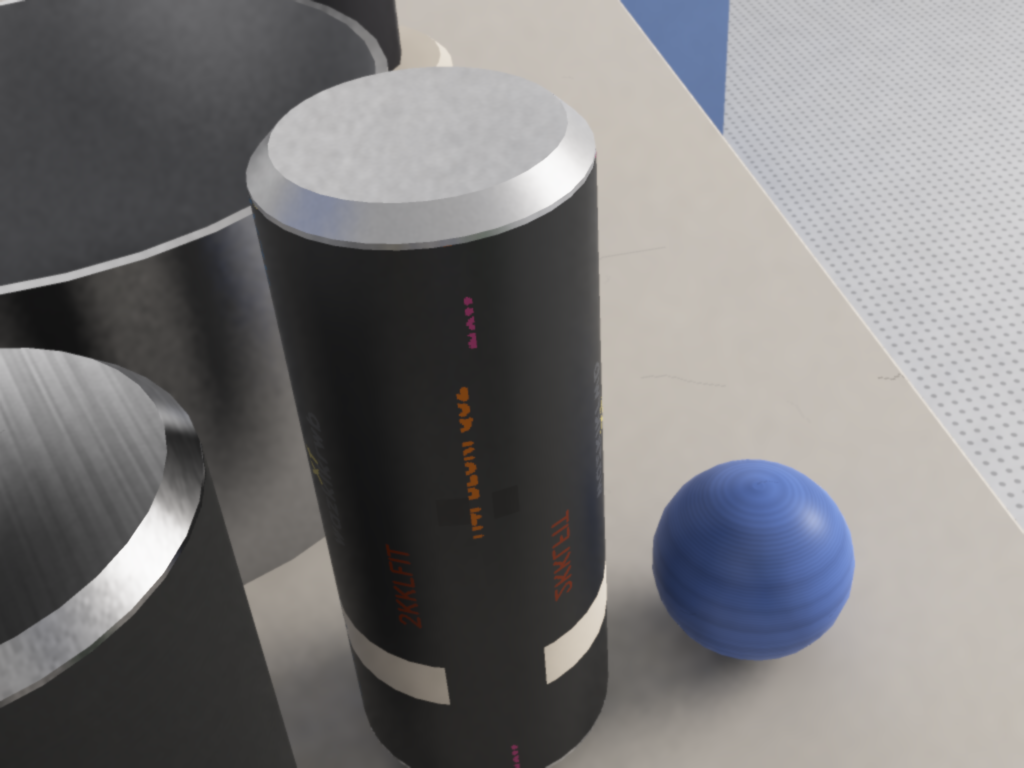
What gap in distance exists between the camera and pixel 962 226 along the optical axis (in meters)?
2.096

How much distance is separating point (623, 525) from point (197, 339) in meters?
0.115

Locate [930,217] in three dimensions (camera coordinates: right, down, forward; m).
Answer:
(0.743, -0.296, 2.126)

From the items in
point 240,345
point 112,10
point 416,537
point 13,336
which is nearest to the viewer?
point 416,537

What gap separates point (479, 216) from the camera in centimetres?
16.3

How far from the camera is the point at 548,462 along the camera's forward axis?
0.634ft

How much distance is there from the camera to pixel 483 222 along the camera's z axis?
16.3 cm

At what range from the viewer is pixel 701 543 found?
0.243 metres

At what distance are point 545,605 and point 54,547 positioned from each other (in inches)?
3.61

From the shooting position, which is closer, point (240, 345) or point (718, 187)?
point (240, 345)

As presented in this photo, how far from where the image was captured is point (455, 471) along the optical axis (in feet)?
0.612

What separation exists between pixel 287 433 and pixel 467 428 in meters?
0.105

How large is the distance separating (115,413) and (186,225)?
0.246 meters

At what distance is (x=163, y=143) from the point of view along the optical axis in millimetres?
384

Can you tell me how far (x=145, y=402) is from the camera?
17.0 centimetres

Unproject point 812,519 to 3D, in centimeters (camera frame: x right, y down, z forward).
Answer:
(6.1, 2.7, 24.2)

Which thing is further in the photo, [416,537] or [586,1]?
[586,1]
